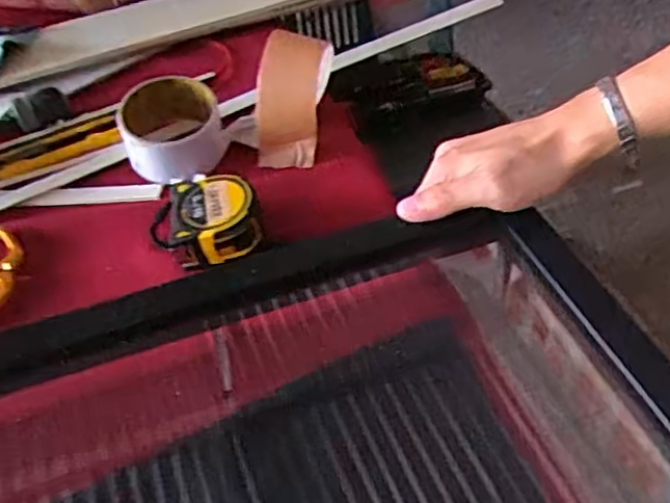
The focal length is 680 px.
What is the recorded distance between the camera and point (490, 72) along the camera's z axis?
211.9cm

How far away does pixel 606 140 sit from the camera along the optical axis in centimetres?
41.3

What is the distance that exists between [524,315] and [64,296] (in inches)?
13.21

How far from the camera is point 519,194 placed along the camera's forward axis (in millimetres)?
420

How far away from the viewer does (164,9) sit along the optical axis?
28.53 inches

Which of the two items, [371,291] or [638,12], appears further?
[638,12]

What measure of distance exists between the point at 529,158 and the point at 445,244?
0.08 metres

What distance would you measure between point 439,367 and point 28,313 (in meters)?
0.30

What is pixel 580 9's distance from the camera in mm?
2097

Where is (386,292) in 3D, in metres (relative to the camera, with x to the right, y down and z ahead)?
(0.036, 0.028, 0.467)

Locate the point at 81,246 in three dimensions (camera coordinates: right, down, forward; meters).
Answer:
(-0.198, -0.004, 0.535)

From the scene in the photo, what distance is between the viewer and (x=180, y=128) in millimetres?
623

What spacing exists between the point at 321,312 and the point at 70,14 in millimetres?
548

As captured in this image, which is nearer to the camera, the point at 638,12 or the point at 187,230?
the point at 187,230

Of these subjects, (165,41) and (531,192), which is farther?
(165,41)

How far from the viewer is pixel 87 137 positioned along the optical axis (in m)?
0.61

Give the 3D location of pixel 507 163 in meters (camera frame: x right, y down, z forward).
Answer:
(0.106, -0.054, 0.418)

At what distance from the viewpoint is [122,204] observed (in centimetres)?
56.6

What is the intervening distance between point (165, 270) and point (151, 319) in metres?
0.08

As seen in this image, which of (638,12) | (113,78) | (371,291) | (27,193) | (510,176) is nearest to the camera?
(510,176)

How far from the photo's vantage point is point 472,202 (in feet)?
1.38

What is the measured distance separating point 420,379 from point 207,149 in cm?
25.5

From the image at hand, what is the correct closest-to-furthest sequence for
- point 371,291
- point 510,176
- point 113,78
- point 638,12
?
point 510,176 → point 371,291 → point 113,78 → point 638,12
